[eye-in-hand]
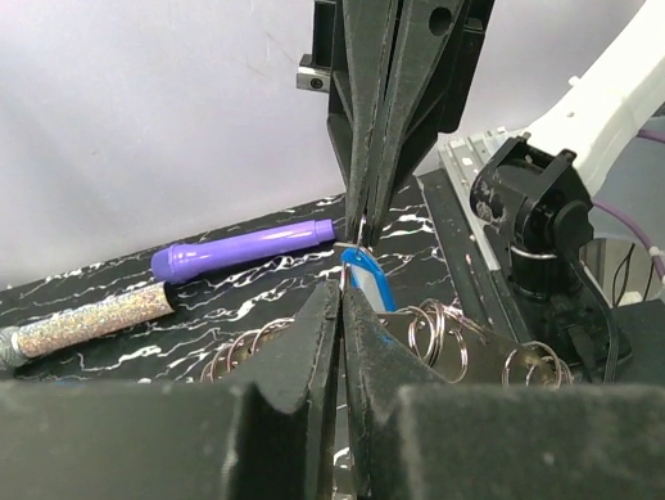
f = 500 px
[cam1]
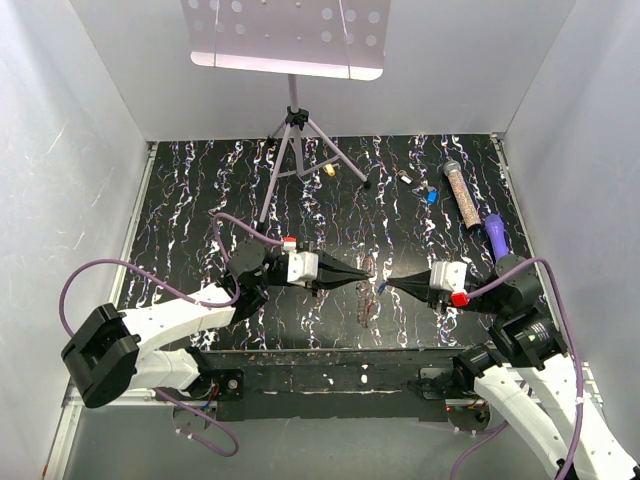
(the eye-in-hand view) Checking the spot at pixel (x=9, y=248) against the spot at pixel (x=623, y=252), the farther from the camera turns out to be the spot at pixel (x=9, y=248).
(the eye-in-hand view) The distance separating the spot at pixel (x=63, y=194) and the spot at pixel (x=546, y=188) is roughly 25.3 inches.
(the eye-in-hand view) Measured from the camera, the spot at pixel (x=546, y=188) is 14.6 inches away.
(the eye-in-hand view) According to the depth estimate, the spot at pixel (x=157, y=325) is 23.9 inches from the camera.
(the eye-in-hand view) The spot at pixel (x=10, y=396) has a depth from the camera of 1.3 inches.
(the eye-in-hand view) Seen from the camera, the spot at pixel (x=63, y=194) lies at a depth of 28.2 inches.
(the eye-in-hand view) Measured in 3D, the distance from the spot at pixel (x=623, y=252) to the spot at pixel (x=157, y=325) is 20.4 inches.
